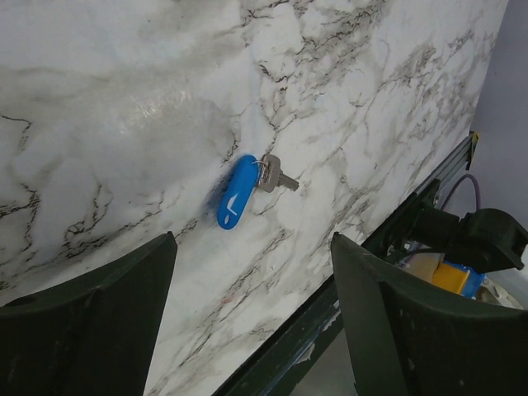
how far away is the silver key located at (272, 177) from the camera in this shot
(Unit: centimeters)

Roughly 22.2 centimetres from the viewpoint.

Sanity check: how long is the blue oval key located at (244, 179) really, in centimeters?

My estimate is 4.8 centimetres.

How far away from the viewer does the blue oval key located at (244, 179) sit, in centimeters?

Looks like 19.5 centimetres.

